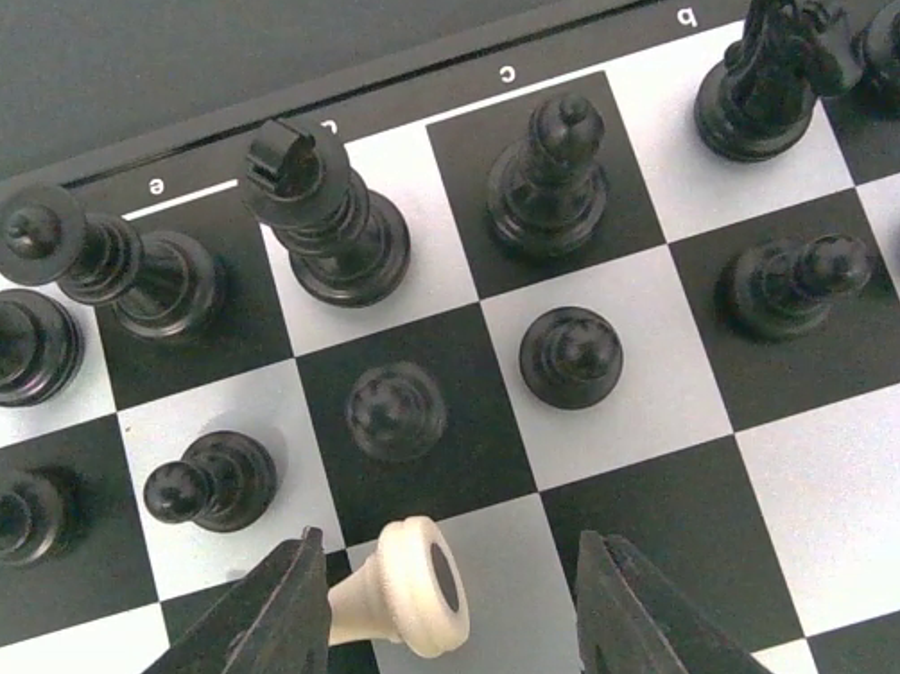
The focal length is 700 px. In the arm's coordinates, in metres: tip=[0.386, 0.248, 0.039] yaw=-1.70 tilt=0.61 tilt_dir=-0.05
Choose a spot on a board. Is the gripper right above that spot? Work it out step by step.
Board: pixel (818, 483)
Spot straight below the gripper: (454, 575)
Gap right in the image: about 0.055 m
Gap up in the image: about 0.011 m
Image right, in the arm's axes = (cos(yaw), sin(yaw)) = (cos(-1.70), sin(-1.70)) = (-0.129, -0.992)
Image up, in the arm's axes = (-sin(yaw), cos(yaw)) = (0.992, -0.129)
Move = gap right * image right + gap up * image up = 0.055 * (-0.129, -0.992) + 0.011 * (0.992, -0.129) = (0.004, -0.056) m
New position = tip + move = (0.386, 0.248) + (0.004, -0.056) = (0.390, 0.192) m
Length of the move = sqrt(0.004^2 + (-0.056)^2) = 0.056 m
Lined up (within 0.02 m)? 0.056 >= 0.02, so no
